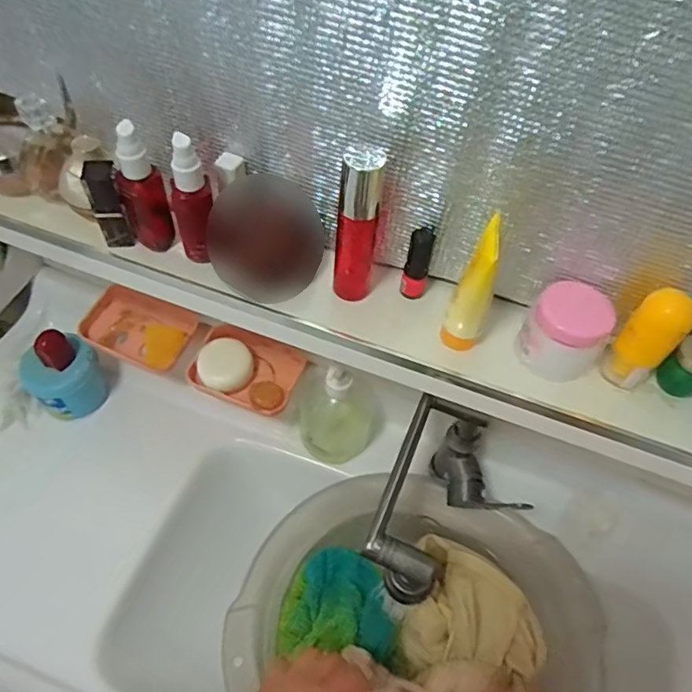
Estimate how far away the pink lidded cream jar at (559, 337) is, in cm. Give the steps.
Edge pixels: (588, 284), (542, 377)
Real size ≈ 8.2 cm
Apparent size = √((588 − 542)² + (377 − 284)²) = 104 px
Focal length ≈ 560 px
Distance from the camera = focal length × real size ÷ apparent size = 560 × 8.2 ÷ 104 = 44.2 cm
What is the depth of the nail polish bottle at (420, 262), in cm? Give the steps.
Edge pixels: (424, 226), (410, 299)
Real size ≈ 6.4 cm
Apparent size = √((424 − 410)² + (299 − 226)²) = 74 px
Distance from the camera = focal length × real size ÷ apparent size = 560 × 6.4 ÷ 74 = 48.4 cm
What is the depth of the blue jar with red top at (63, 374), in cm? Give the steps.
Edge pixels: (30, 347), (100, 407)
Real size ≈ 11.4 cm
Apparent size = √((100 − 30)² + (407 − 347)²) = 92 px
Distance from the camera = focal length × real size ÷ apparent size = 560 × 11.4 ÷ 92 = 69.4 cm
